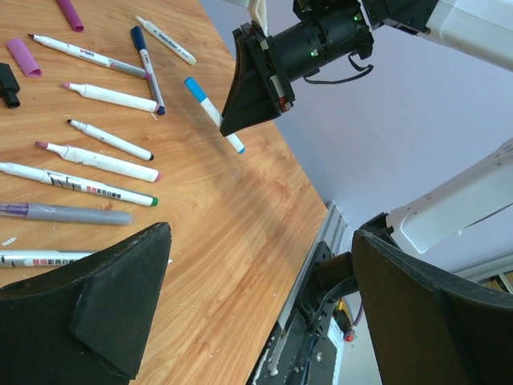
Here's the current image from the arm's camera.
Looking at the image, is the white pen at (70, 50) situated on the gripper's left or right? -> To bring the tool in line with the white pen at (70, 50), nudge it left.
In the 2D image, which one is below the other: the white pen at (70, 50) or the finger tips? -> The finger tips appear below the white pen at (70, 50) in the 2D image.
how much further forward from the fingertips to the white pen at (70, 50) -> The gripper's remaining advance to be level with the white pen at (70, 50) is 8.6 in.
